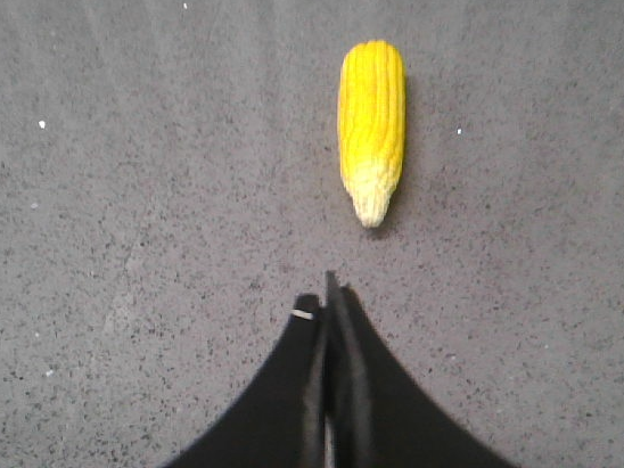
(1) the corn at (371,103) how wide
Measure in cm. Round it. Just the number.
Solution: 5
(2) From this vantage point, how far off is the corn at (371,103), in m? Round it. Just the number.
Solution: 0.40
